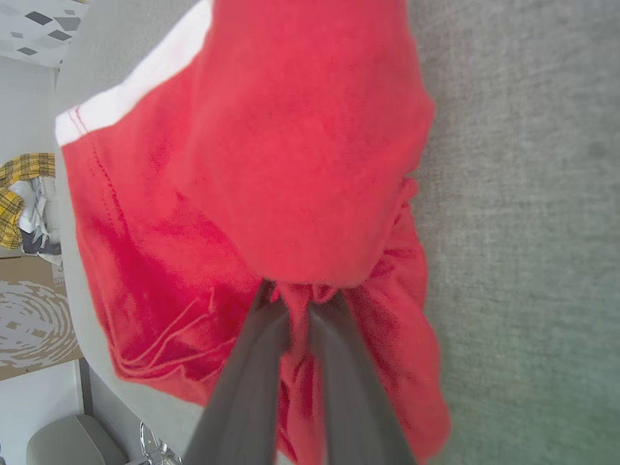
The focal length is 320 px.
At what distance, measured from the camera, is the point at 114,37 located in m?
0.238

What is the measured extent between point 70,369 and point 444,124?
1.959m

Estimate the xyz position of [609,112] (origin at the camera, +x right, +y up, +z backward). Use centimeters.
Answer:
(6.7, 2.7, -7.3)

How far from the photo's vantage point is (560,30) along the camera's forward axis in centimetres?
7.7

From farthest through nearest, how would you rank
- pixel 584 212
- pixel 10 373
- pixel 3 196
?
pixel 10 373 → pixel 3 196 → pixel 584 212

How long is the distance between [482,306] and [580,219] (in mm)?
32

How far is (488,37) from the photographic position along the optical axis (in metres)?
0.086

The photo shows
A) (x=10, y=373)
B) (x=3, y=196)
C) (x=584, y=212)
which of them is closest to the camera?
(x=584, y=212)

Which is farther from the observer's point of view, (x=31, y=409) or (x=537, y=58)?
(x=31, y=409)

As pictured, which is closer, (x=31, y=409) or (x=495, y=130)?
(x=495, y=130)

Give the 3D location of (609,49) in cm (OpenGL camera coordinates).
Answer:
(6.7, 4.1, -7.2)

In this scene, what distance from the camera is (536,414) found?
88 mm

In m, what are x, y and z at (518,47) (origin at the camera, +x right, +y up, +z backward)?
(0.053, 0.047, -0.082)

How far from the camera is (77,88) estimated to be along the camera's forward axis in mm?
306

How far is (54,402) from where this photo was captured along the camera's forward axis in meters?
1.422

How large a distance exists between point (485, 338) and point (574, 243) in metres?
0.034

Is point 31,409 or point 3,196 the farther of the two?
point 31,409

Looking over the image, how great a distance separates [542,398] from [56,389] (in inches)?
78.29

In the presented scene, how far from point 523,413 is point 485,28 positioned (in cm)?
10.4

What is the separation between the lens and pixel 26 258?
1.388 meters

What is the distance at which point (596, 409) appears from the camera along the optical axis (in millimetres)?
80

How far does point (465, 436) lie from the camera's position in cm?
10.0

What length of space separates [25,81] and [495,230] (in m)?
2.266
